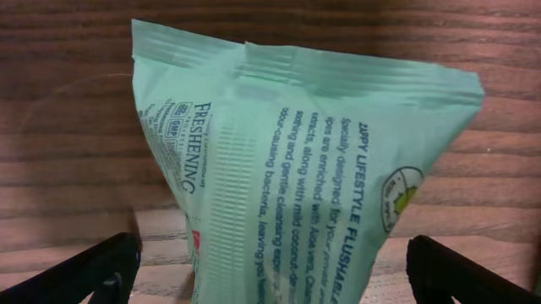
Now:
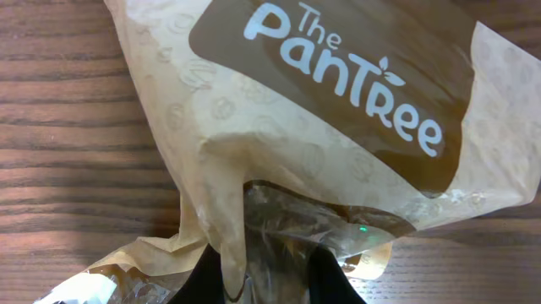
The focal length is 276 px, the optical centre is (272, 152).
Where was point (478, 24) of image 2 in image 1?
out of view
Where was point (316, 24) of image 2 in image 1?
out of view
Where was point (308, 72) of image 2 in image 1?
out of view
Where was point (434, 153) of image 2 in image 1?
out of view
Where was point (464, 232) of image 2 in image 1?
out of view
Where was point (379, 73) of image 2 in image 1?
out of view
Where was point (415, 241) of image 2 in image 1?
out of view
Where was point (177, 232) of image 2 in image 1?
out of view
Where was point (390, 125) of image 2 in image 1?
out of view
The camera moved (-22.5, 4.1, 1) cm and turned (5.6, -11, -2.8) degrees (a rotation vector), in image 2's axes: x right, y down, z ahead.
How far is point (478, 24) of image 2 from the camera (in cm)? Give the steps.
Same point in image 1: out of view, so can't triangulate
Depth ≈ 9.1 cm
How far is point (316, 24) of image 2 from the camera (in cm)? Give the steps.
Same point in image 1: out of view, so can't triangulate
Depth ≈ 9.0 cm
